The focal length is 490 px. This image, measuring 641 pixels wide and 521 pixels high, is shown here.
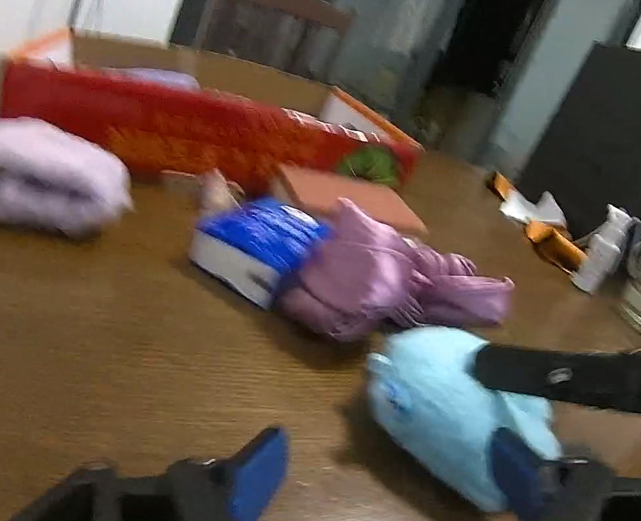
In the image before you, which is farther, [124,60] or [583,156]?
[583,156]

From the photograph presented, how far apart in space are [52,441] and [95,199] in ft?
0.434

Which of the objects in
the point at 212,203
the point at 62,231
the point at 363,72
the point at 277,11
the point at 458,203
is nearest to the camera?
the point at 62,231

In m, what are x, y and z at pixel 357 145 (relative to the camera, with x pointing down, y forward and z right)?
(-0.087, 0.362, 0.027)

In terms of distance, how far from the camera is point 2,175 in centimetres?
21.2

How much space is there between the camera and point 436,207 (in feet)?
1.693

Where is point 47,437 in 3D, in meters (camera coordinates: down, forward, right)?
(0.053, 0.133, -0.091)

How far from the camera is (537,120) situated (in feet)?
8.175

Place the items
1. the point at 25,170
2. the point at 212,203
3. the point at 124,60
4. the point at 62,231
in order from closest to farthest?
the point at 25,170, the point at 62,231, the point at 212,203, the point at 124,60

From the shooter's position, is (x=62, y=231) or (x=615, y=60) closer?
(x=62, y=231)

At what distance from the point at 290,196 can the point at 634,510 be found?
0.892 feet

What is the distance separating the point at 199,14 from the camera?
1.823 meters

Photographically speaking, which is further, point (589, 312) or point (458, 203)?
point (458, 203)

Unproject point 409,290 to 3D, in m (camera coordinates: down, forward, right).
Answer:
(0.014, 0.232, 0.043)

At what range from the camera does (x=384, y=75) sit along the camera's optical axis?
2.224 meters

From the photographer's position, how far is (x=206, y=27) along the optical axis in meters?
1.197

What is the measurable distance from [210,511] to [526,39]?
2661 mm

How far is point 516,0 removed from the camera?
225.9 centimetres

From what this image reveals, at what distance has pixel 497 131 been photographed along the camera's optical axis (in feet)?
8.165

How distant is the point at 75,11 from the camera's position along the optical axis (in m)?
1.447

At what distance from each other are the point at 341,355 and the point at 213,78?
0.397 meters

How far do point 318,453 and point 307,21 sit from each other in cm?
131.2

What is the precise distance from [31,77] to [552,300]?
17.61 inches
